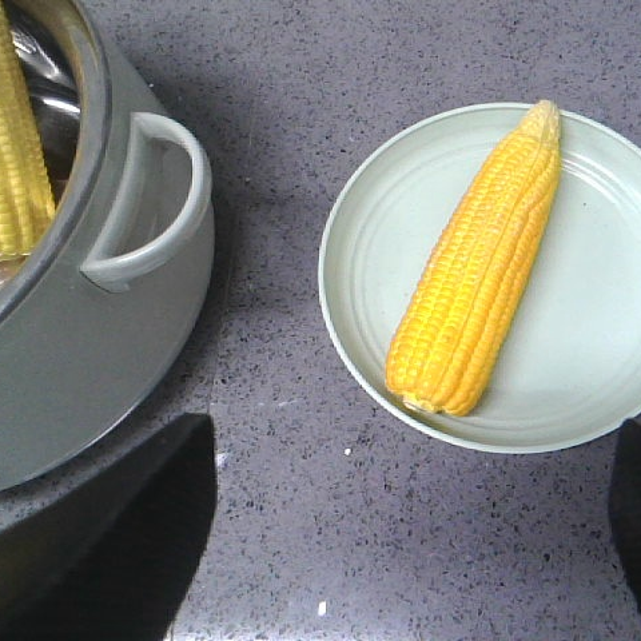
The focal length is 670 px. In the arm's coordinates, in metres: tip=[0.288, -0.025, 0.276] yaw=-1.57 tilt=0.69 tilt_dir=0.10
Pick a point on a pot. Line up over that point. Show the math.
Pot: at (95, 317)
Going straight down, the gripper lands at: (445, 505)
Error right in the picture ≈ -0.138 m
Error up in the picture ≈ 0.067 m
Picture right, in the arm's axes = (cos(yaw), sin(yaw)) = (cos(-1.57), sin(-1.57)) = (0.001, -1.000)
Picture up, in the arm's axes = (-sin(yaw), cos(yaw)) = (1.000, 0.001)
Move = error right * picture right + error up * picture up = -0.138 * (0.001, -1.000) + 0.067 * (1.000, 0.001) = (0.067, 0.138) m
Target = tip + move = (0.288, -0.025) + (0.067, 0.138) = (0.355, 0.113) m
Length of the move = sqrt(0.067^2 + 0.138^2) = 0.153 m
Lined up to begin with (within 0.02 m)? 0.153 >= 0.02, so no
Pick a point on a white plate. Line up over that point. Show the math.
White plate: at (609, 314)
Going straight down, the gripper lands at: (445, 505)
Error right in the picture ≈ 0.085 m
Error up in the picture ≈ 0.097 m
Picture right, in the arm's axes = (cos(yaw), sin(yaw)) = (cos(-1.57), sin(-1.57)) = (0.001, -1.000)
Picture up, in the arm's axes = (-sin(yaw), cos(yaw)) = (1.000, 0.001)
Move = error right * picture right + error up * picture up = 0.085 * (0.001, -1.000) + 0.097 * (1.000, 0.001) = (0.097, -0.085) m
Target = tip + move = (0.288, -0.025) + (0.097, -0.085) = (0.385, -0.110) m
Length of the move = sqrt(0.097^2 + (-0.085)^2) = 0.129 m
Lined up to begin with (within 0.02 m)? 0.129 >= 0.02, so no
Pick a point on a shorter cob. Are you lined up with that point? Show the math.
Shorter cob: at (24, 207)
Going straight down, the gripper lands at: (445, 505)
Error right in the picture ≈ -0.187 m
Error up in the picture ≈ 0.122 m
Picture right, in the arm's axes = (cos(yaw), sin(yaw)) = (cos(-1.57), sin(-1.57)) = (0.001, -1.000)
Picture up, in the arm's axes = (-sin(yaw), cos(yaw)) = (1.000, 0.001)
Move = error right * picture right + error up * picture up = -0.187 * (0.001, -1.000) + 0.122 * (1.000, 0.001) = (0.122, 0.187) m
Target = tip + move = (0.288, -0.025) + (0.122, 0.187) = (0.410, 0.162) m
Length of the move = sqrt(0.122^2 + 0.187^2) = 0.223 m
Lined up (within 0.02 m)? 0.223 >= 0.02, so no
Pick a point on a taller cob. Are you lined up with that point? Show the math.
Taller cob: at (457, 319)
Going straight down, the gripper lands at: (445, 505)
Error right in the picture ≈ 0.006 m
Error up in the picture ≈ 0.080 m
Picture right, in the arm's axes = (cos(yaw), sin(yaw)) = (cos(-1.57), sin(-1.57)) = (0.001, -1.000)
Picture up, in the arm's axes = (-sin(yaw), cos(yaw)) = (1.000, 0.001)
Move = error right * picture right + error up * picture up = 0.006 * (0.001, -1.000) + 0.080 * (1.000, 0.001) = (0.080, -0.006) m
Target = tip + move = (0.288, -0.025) + (0.080, -0.006) = (0.368, -0.031) m
Length of the move = sqrt(0.080^2 + (-0.006)^2) = 0.080 m
Lined up (within 0.02 m)? 0.080 >= 0.02, so no
